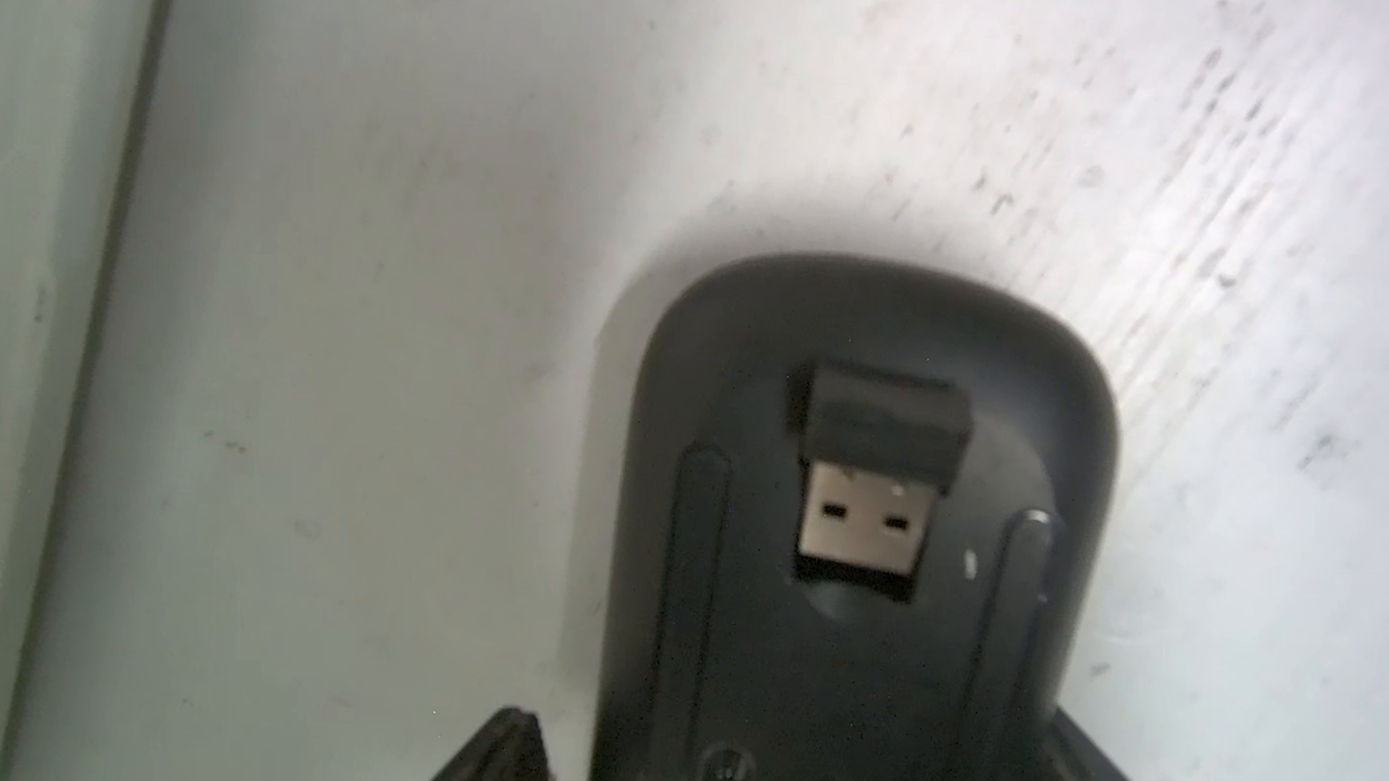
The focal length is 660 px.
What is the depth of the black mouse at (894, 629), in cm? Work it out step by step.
Real size ≈ 5.2 cm
Edges: (609, 593), (1068, 652)
Size in the image = √((1068 - 609)² + (652 - 593)²) = 463 px
Distance = focal length × real size / size in the image = 660 × 5.2 / 463 = 7.4 cm
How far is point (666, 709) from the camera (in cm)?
7.6
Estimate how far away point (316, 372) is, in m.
0.097
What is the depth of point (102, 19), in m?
0.085
